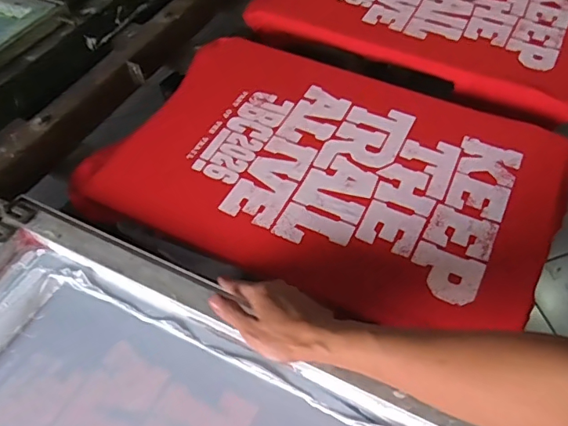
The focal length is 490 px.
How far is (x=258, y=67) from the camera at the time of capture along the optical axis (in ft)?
2.80

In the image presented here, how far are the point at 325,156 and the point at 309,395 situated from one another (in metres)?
0.35

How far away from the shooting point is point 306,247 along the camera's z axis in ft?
2.08

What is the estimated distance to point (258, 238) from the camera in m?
0.65

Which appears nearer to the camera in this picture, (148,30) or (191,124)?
(191,124)

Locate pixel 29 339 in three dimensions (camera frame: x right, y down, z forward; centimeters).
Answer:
(-28.7, 14.4, 58.8)

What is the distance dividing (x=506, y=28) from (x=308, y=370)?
28.60 inches

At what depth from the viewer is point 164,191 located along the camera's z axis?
0.71m

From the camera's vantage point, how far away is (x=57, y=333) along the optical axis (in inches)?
23.23

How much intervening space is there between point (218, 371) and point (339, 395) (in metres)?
0.13

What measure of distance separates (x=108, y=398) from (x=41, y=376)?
0.269ft

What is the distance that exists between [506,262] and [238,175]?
0.38 metres

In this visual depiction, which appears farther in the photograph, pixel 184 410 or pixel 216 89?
pixel 216 89

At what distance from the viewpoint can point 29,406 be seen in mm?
540

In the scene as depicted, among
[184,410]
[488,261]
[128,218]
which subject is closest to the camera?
[184,410]

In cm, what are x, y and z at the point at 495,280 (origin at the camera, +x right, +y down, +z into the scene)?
(26.2, 8.4, 58.9)

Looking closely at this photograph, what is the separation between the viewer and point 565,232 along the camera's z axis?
5.436 ft

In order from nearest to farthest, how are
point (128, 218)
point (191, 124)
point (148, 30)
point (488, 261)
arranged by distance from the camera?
point (488, 261) → point (128, 218) → point (191, 124) → point (148, 30)

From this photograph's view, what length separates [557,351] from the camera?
340 mm

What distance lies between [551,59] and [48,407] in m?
0.90

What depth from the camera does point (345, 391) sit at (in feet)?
1.71

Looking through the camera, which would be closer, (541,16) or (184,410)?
(184,410)

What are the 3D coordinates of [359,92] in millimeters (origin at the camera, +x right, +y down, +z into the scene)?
(125, -199, 811)
